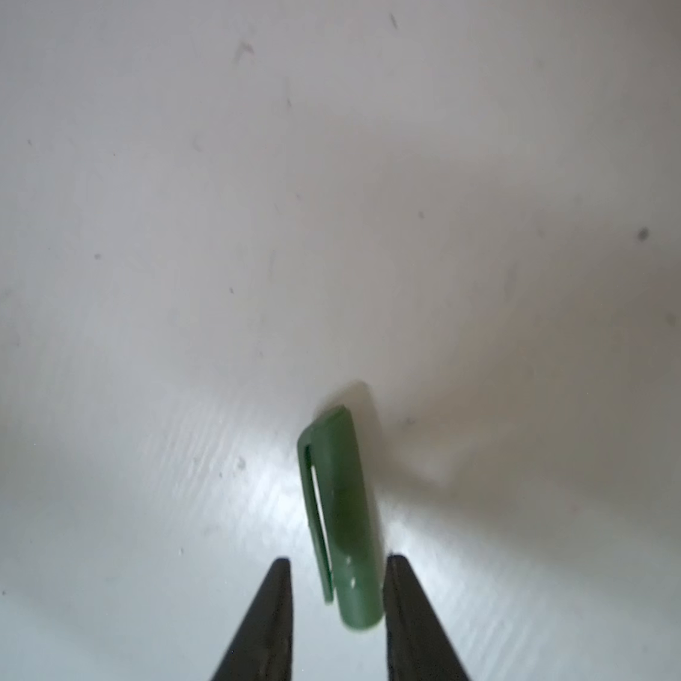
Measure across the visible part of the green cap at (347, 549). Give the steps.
Physical size ≈ 6.3 cm
Endpoints: (322, 412), (363, 630)
Size in the image = √((363 - 322)² + (630 - 412)²) = 222 px
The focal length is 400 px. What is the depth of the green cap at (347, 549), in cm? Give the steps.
Depth = focal length · physical size / size in the image = 400 · 6.3 / 222 = 11.4 cm
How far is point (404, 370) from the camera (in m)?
0.11
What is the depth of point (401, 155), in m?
0.11
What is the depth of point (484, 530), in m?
0.12
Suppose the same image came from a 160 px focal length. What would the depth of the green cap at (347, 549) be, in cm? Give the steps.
Depth = focal length · physical size / size in the image = 160 · 6.3 / 222 = 4.5 cm
